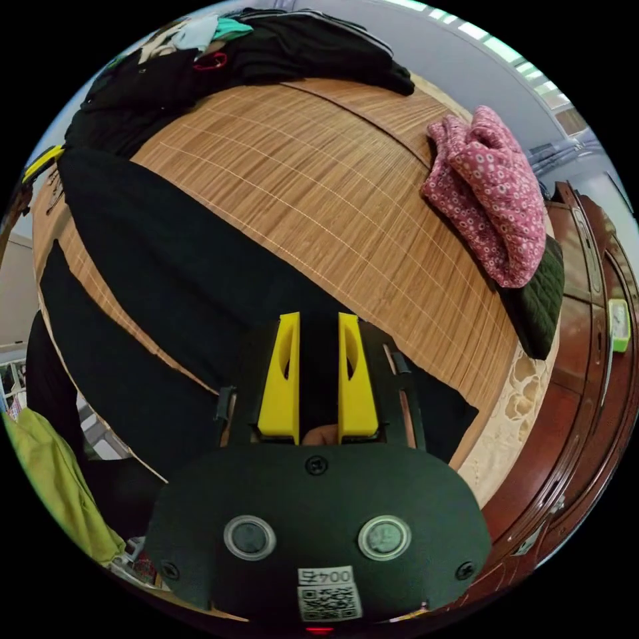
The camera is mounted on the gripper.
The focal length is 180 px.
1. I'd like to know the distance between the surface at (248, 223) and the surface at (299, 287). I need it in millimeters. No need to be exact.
Around 119 mm.
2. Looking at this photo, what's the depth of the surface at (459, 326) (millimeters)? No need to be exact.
313 mm, roughly.
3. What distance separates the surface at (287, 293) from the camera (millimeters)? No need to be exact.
I'd say 232 mm.
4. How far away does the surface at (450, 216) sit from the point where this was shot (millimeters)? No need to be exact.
It's about 273 mm away.
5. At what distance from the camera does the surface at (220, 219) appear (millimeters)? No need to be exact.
I'd say 217 mm.
